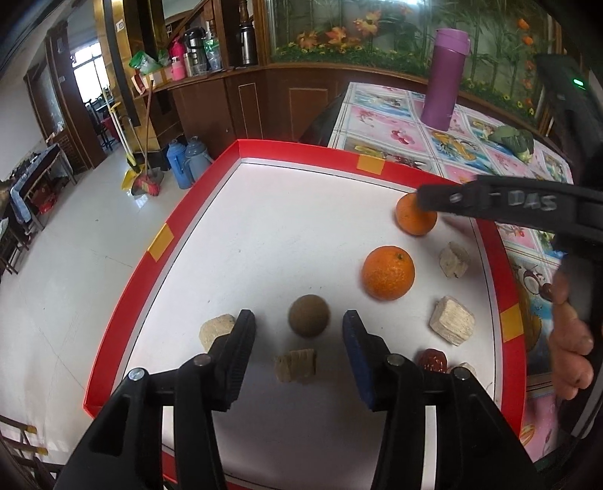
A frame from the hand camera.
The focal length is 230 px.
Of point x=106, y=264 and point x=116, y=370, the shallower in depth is point x=116, y=370.
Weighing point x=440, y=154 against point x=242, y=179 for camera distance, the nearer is point x=242, y=179.
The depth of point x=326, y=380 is 115 mm.
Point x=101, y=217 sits 1456 mm from the camera.
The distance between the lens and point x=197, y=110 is 1161 mm.
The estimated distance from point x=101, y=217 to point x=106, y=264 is 645 mm.
